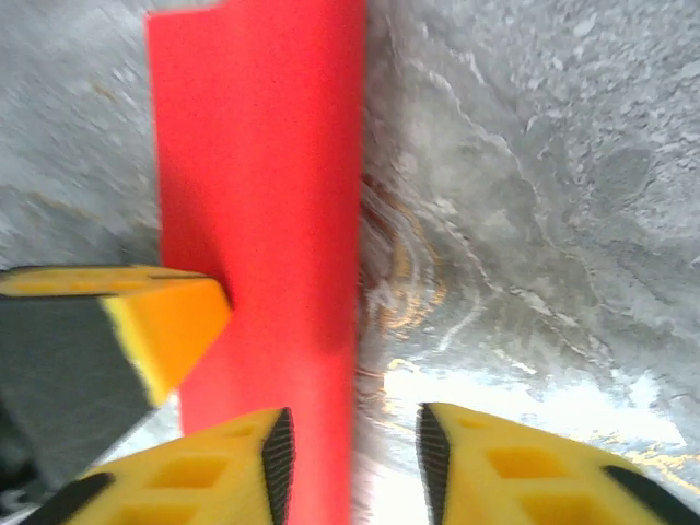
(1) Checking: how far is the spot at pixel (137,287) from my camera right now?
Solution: around 12.9 centimetres
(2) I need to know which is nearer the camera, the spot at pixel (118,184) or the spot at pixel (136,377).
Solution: the spot at pixel (136,377)
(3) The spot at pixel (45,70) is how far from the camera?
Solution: around 16.5 centimetres
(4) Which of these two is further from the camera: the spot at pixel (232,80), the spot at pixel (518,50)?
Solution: the spot at pixel (232,80)
